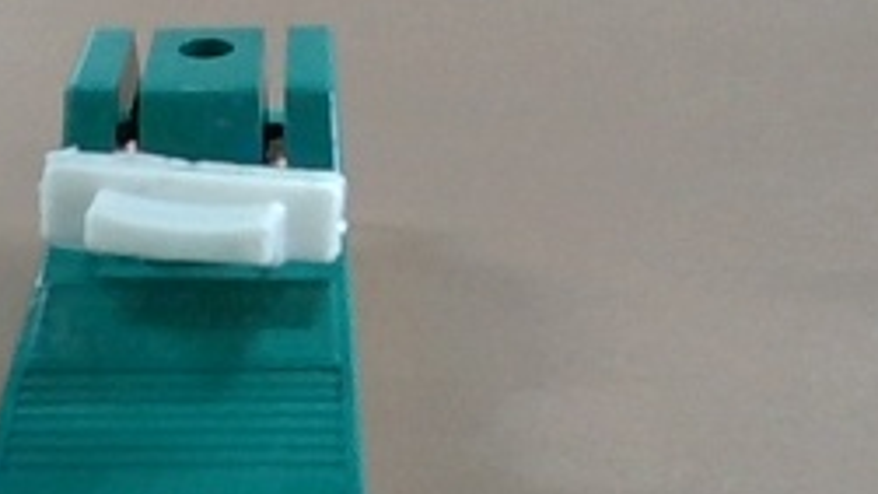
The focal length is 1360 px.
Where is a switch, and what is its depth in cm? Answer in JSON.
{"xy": [176, 467], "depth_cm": 15.0}
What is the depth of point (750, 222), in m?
0.259
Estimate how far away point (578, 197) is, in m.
0.269
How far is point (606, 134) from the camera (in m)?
0.297
